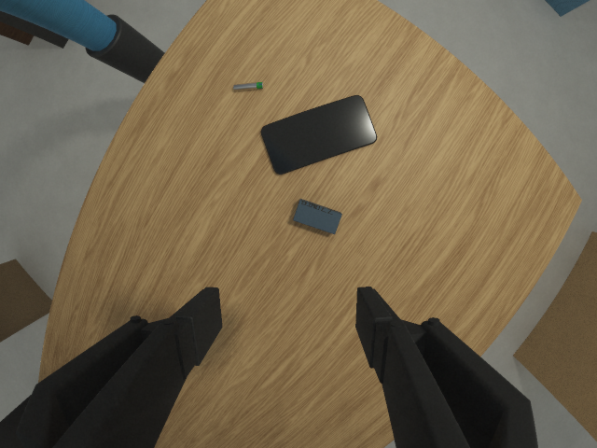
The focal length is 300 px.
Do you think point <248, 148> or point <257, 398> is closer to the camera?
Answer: point <248, 148>
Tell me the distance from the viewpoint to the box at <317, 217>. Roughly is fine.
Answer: 42 centimeters
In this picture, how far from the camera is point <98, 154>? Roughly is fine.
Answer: 111 centimeters
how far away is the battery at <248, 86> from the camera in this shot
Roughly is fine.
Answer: 41 centimeters
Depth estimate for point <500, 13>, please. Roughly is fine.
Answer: 94 centimeters
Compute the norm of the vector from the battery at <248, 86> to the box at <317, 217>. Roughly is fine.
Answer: 22 centimeters
